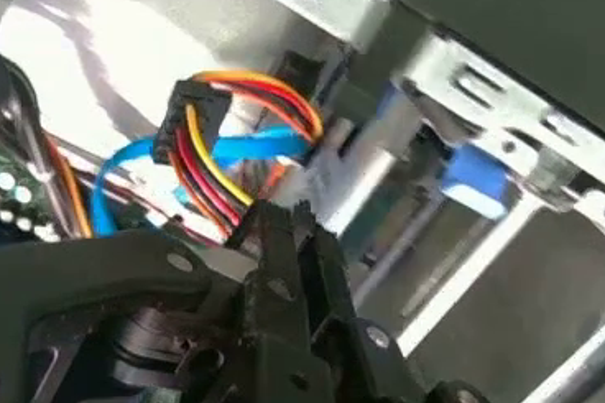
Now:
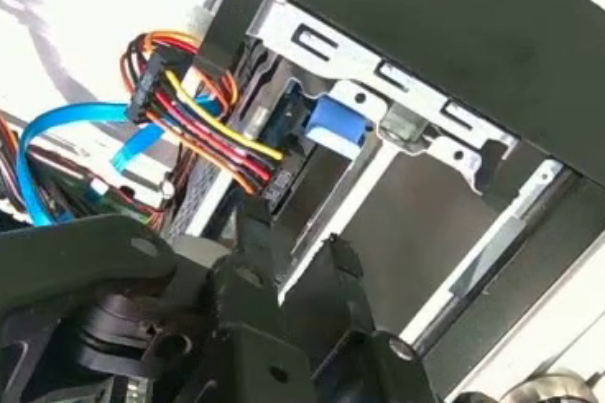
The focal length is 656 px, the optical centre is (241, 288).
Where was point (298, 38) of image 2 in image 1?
[458, 81]
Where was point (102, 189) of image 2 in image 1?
[160, 222]
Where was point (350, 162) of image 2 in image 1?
[482, 217]
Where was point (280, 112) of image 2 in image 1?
[404, 157]
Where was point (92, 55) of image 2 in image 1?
[145, 71]
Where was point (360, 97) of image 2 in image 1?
[509, 146]
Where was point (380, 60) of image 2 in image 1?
[550, 107]
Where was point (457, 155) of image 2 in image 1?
out of view
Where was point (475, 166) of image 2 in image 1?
out of view
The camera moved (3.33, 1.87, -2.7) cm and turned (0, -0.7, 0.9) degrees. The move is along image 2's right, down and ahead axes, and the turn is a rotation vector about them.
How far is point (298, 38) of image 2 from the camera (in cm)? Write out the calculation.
In image 1: (458, 81)
Lens distortion: small
Corrected for the turn = (458, 81) rotated by (0, 0.7, -0.9) degrees = (464, 77)
Disparity in x = 464 - 298 = 166 px
Pixels from centre = 464 - 241 = 223 px
Depth = (focal length * move right - pixels from centre * move ahead) / disparity = (656 * 3.33 - 223 * (-2.7)) / 166 = (2184.48 - (-602.1)) / 166 = 2786.58 / 166 = 16.8 cm
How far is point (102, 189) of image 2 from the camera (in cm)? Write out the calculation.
In image 1: (160, 222)
Lens distortion: small
Corrected for the turn = (160, 222) rotated by (0, 0.7, -0.9) degrees = (167, 223)
Disparity in x = 167 - 102 = 65 px
Pixels from centre = 167 - 241 = -74 px
Depth = (focal length * move right - pixels from centre * move ahead) / disparity = (656 * 3.33 - (-74) * (-2.7)) / 65 = (2184.48 - 199.8) / 65 = 1984.68 / 65 = 30.5 cm
